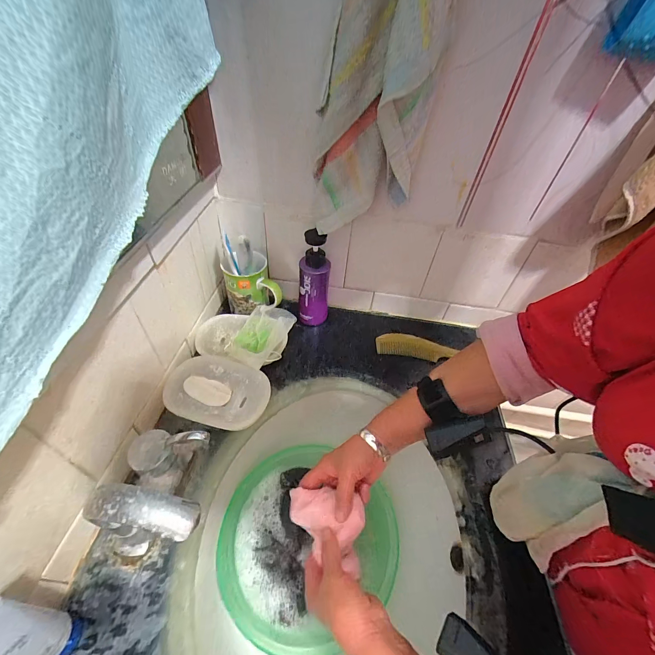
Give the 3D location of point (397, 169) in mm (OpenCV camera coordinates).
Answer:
(95, -214, 417)

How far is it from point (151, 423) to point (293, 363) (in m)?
0.23

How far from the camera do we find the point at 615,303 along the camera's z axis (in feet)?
0.80

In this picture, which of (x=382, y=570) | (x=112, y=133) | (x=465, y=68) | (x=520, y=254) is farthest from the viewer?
(x=520, y=254)

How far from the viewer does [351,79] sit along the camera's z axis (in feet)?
1.04

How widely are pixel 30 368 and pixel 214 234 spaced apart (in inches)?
16.11

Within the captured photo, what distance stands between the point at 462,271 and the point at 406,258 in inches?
4.07

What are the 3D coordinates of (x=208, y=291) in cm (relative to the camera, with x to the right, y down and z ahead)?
(-21.4, -6.5, 55.2)

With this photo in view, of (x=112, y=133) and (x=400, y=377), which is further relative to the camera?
(x=400, y=377)

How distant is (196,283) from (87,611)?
416 millimetres

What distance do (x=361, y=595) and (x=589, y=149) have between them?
600 millimetres

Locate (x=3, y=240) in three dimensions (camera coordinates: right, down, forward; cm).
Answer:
(-18.3, -4.9, 17.5)

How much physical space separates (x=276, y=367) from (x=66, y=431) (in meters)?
0.28

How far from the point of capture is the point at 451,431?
354 mm

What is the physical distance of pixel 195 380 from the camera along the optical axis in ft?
1.54

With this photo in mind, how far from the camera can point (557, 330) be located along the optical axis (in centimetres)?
29.8

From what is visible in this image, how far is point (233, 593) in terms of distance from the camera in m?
0.40

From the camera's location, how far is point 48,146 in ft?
0.59

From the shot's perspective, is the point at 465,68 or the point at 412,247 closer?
the point at 465,68

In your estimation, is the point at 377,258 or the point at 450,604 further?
the point at 377,258

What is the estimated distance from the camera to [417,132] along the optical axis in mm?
382

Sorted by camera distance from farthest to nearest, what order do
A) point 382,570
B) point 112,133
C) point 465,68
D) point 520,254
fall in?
point 520,254 > point 382,570 > point 465,68 > point 112,133

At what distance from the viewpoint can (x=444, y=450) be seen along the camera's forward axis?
35.1 centimetres
